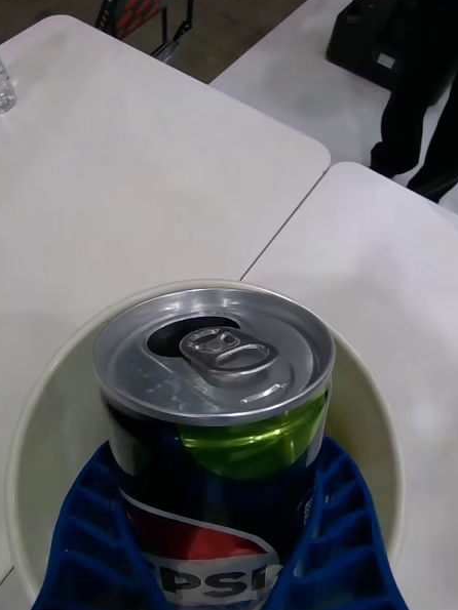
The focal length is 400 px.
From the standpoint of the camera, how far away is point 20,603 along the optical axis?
1.164 feet

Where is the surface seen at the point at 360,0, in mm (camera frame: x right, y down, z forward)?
(612, -1415, 1873)

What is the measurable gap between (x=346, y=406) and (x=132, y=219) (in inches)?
15.73

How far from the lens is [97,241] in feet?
1.731

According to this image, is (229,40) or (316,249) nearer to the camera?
(316,249)

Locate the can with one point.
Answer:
(217, 408)

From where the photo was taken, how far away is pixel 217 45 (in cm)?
197.6

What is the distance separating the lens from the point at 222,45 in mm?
1980

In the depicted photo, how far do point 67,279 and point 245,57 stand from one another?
189.2 centimetres

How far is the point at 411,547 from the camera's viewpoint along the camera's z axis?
398mm

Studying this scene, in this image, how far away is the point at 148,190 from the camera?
57.1cm

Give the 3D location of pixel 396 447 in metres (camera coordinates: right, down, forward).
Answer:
(0.091, 0.077, 0.217)

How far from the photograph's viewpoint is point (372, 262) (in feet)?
1.788

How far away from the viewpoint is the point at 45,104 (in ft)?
2.077

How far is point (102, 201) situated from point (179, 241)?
126 millimetres

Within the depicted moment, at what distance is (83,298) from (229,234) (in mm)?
208

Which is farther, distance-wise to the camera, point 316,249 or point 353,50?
point 353,50

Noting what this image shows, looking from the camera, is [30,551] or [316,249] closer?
[30,551]
